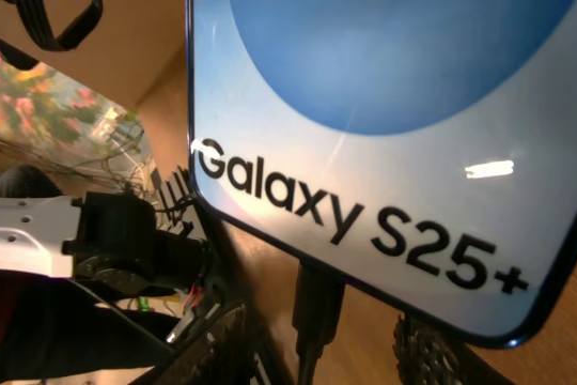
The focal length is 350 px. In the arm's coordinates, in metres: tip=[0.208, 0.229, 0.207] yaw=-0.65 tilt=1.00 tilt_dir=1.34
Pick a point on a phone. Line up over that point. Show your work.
Phone: at (416, 128)
Spot straight below the gripper: (483, 343)
Error right in the image ≈ 0.043 m (measured in the arm's xy plane; from this camera angle, the point appears left of the landing spot)
Error up in the image ≈ 0.020 m
Image right, in the arm's axes = (cos(yaw), sin(yaw)) = (cos(-0.65), sin(-0.65)) = (0.796, -0.605)
Image up, in the arm's axes = (-sin(yaw), cos(yaw)) = (0.605, 0.796)
Move = error right * image right + error up * image up = 0.043 * (0.796, -0.605) + 0.020 * (0.605, 0.796) = (0.046, -0.010) m
Target = tip + move = (0.208, 0.229) + (0.046, -0.010) = (0.254, 0.219) m
Distance to move = sqrt(0.046^2 + (-0.010)^2) = 0.047 m
Lined up already (within 0.02 m)? 0.047 >= 0.02, so no
